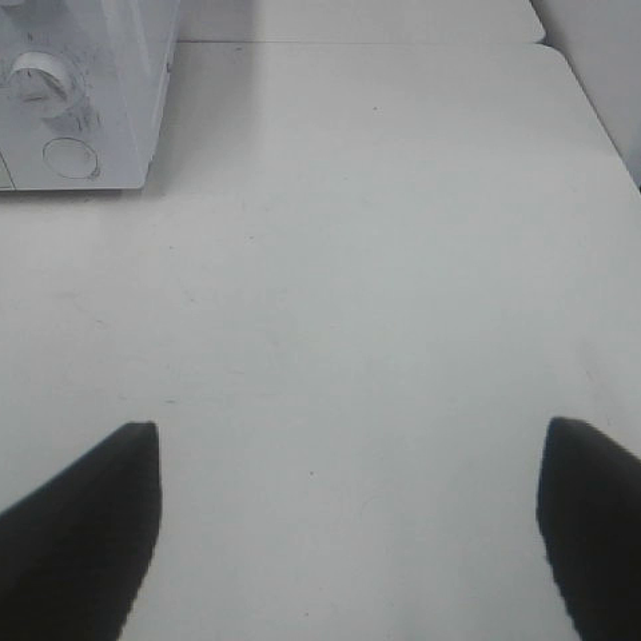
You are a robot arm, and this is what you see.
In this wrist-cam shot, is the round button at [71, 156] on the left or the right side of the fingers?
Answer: Left.
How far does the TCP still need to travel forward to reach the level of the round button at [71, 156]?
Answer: 38.1 cm from the fingertips.
